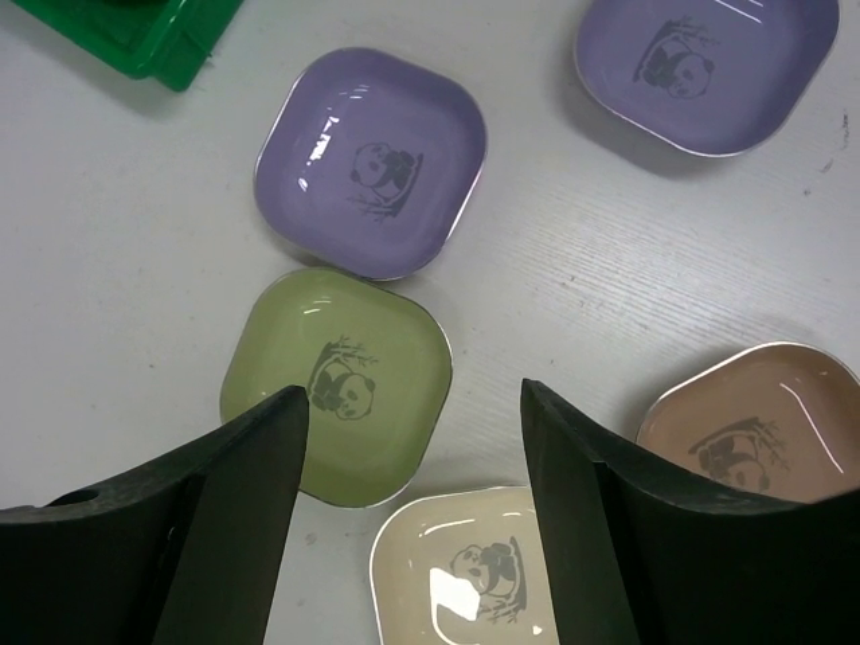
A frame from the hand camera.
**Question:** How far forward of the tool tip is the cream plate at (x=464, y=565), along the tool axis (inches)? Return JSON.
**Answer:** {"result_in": 1.0}

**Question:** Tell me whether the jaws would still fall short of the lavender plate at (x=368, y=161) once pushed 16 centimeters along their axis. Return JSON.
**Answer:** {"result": true}

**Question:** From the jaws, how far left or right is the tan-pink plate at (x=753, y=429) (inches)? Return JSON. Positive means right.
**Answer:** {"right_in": 8.4}

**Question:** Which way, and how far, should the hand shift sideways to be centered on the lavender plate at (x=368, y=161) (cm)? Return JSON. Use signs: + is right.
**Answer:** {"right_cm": -4.0}

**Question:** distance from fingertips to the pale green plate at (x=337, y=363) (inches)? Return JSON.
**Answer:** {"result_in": 9.4}

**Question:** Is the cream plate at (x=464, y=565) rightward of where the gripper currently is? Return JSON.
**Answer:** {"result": true}

